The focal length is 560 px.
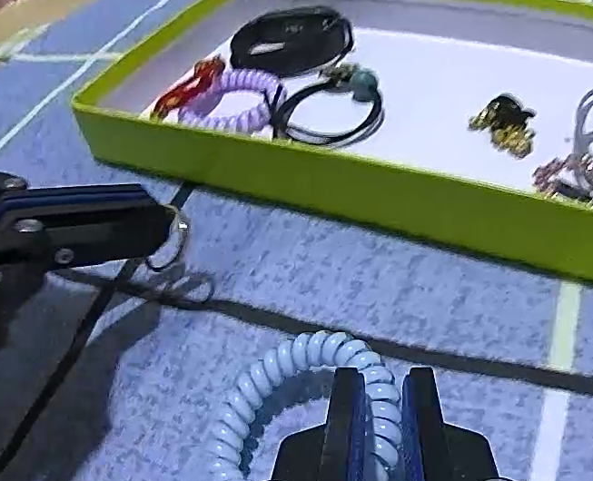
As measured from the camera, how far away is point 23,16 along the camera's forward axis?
0.679 meters

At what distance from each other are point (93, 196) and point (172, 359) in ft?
0.186

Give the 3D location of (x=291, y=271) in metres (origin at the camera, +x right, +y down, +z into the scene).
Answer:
(-0.002, 0.010, 0.188)

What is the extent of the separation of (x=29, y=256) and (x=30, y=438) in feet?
0.220

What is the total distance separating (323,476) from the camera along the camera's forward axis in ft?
0.281

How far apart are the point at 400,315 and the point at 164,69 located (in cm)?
20.1

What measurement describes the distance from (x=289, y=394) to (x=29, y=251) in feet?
0.262

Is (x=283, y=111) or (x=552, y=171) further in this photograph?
(x=283, y=111)

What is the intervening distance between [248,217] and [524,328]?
4.27 inches

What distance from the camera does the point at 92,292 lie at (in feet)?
0.657

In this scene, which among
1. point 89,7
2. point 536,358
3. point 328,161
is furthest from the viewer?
point 89,7

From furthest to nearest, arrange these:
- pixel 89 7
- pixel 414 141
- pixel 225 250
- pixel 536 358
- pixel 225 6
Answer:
pixel 89 7 → pixel 225 6 → pixel 414 141 → pixel 225 250 → pixel 536 358

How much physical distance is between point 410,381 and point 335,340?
0.032 m

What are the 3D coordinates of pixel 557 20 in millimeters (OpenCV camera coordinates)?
(128, -112, 244)

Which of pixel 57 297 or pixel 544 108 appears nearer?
pixel 57 297

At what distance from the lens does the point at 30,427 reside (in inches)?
6.44

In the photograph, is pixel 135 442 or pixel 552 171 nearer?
pixel 135 442

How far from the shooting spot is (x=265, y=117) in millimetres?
247

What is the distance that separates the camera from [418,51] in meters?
0.276

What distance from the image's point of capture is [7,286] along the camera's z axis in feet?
0.390

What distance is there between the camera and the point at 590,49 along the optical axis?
242 millimetres

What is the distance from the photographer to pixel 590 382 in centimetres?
13.8

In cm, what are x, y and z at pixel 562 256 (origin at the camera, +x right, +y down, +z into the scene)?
(8.2, 0.5, 15.9)
